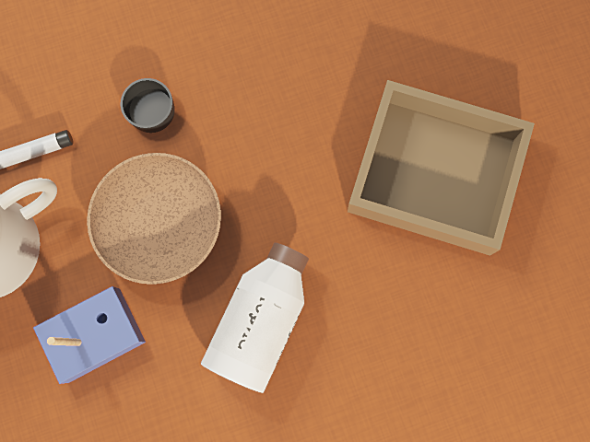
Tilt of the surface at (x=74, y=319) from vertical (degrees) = 90
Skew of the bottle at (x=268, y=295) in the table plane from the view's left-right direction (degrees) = 65
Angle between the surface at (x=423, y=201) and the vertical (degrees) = 90
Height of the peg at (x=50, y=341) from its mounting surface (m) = 0.06
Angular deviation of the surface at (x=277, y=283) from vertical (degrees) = 58
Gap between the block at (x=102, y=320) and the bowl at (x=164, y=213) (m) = 0.01
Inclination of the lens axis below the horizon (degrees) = 80
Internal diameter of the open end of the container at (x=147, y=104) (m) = 0.04
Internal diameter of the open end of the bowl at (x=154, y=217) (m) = 0.10
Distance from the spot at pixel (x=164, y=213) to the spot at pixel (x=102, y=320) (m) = 0.10
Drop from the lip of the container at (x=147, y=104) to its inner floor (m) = 0.02
